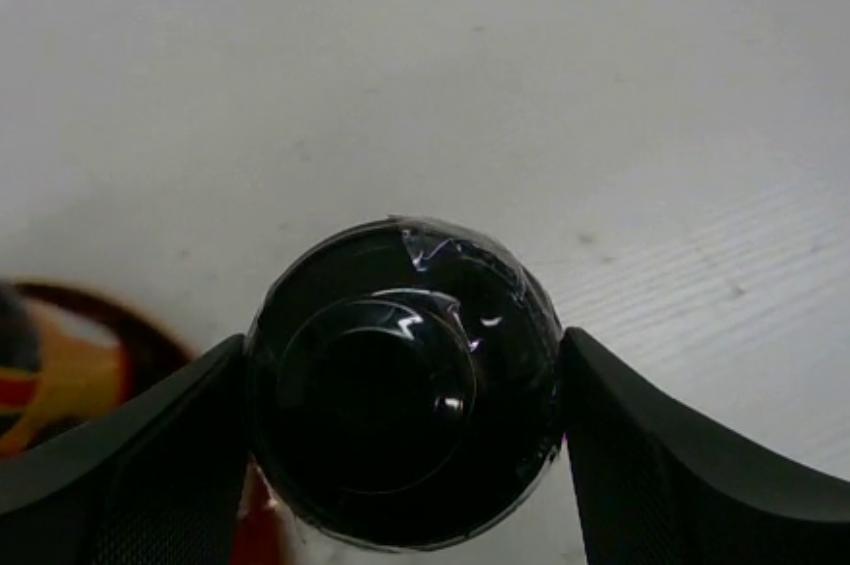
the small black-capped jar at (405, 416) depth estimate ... 11.9 centimetres
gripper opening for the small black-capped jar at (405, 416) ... 5.2 centimetres
